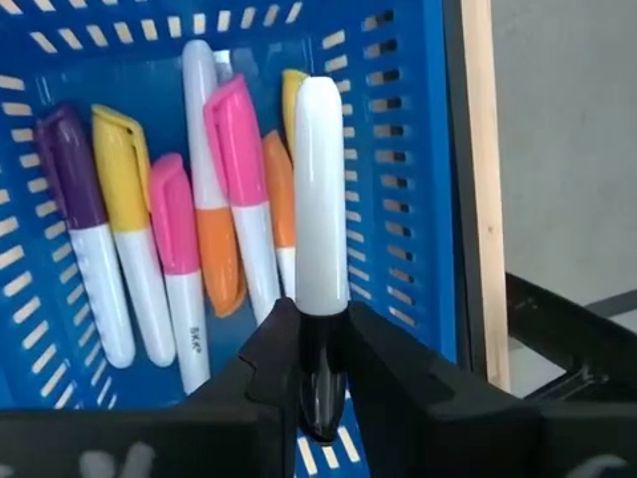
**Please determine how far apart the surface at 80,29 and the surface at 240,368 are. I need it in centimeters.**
The distance is about 9.7 cm.

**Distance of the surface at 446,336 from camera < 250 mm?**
Yes

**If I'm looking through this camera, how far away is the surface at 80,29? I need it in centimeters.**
Close to 10.6 cm.

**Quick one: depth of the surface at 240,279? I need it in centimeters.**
Depth: 14.5 cm.

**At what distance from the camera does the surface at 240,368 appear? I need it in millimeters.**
It's roughly 69 mm from the lens.

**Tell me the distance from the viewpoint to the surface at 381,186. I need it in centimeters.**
13.6 cm.

